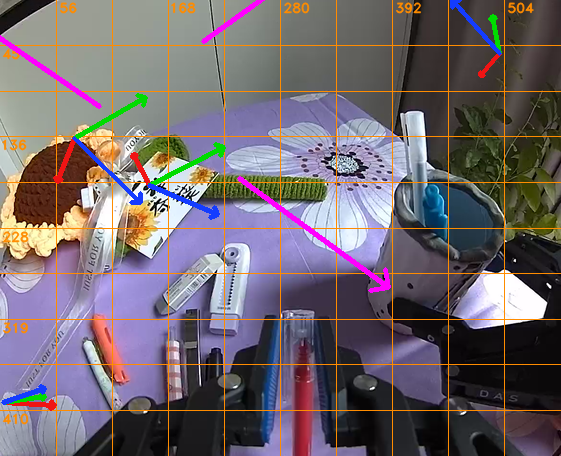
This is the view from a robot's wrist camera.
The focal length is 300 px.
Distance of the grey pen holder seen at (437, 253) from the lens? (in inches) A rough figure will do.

It's 5 inches away.

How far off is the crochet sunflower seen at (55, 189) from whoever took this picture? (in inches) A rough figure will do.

Roughly 10 inches from the viewpoint.

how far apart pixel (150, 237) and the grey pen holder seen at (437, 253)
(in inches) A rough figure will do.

About 9 inches, straight-line.

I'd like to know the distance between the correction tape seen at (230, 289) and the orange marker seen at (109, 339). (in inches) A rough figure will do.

Best guess: 4 inches.

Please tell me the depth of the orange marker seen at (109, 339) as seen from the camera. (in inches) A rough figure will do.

Somewhere near 8 inches.

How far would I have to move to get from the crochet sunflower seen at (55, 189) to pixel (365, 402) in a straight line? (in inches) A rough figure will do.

Looks like 14 inches.

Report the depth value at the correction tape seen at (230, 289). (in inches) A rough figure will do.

9 inches.

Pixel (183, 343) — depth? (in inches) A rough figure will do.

Somewhere near 8 inches.

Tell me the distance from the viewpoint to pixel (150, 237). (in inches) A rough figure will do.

I'd estimate 10 inches.

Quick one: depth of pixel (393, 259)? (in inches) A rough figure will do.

Approximately 7 inches.

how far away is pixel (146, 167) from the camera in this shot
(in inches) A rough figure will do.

Close to 12 inches.

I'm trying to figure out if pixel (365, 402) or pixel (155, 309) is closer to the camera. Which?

Pixel (365, 402) sits closer.

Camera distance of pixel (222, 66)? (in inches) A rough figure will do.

I'd say 23 inches.

